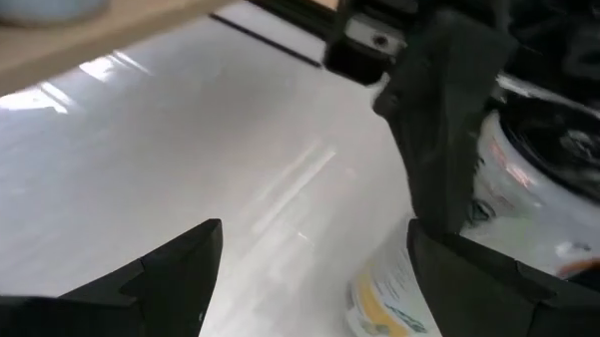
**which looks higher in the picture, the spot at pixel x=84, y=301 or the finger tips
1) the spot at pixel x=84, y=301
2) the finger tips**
2

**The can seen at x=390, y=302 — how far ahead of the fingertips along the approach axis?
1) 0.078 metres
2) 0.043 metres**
2

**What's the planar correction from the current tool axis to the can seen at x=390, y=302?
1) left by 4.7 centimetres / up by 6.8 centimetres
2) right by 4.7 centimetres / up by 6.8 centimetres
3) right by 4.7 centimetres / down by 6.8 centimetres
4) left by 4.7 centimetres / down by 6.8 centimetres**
3

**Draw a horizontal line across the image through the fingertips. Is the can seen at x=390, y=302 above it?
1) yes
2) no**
2

